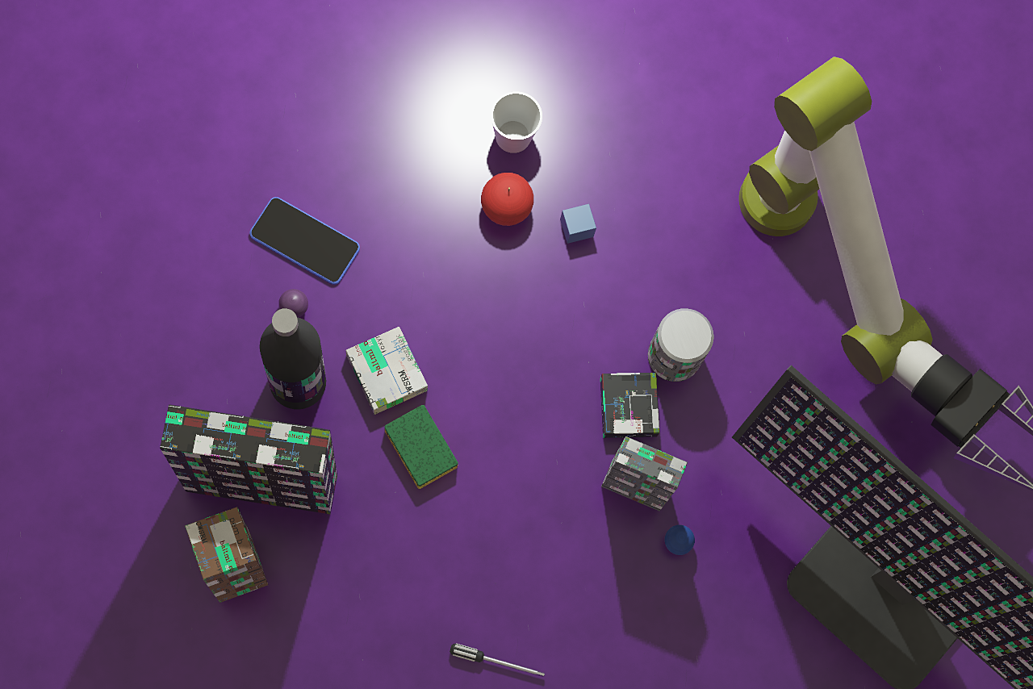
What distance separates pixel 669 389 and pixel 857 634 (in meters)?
0.409

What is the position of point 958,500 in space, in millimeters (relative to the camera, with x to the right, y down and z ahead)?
(597, 211, 2495)

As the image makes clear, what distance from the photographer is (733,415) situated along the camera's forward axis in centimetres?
250.7

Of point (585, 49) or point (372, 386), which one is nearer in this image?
point (372, 386)

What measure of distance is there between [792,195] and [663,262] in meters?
0.217

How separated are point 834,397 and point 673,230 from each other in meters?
0.321

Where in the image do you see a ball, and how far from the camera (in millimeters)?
[679, 540], 2417 millimeters

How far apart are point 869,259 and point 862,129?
34.4cm

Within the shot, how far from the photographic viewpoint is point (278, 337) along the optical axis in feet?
7.294

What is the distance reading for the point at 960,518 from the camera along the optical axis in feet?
6.638

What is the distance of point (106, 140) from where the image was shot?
2555 mm

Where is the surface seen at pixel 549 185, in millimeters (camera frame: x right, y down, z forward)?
(46, -221, 2577)

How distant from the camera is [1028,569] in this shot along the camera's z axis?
247.6cm

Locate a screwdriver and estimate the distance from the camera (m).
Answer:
(480,657), 2.386 m

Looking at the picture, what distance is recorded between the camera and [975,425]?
93.88 inches

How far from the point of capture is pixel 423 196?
256.2cm

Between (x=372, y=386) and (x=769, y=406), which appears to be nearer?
(x=769, y=406)

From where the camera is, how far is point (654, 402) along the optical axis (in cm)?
247.8
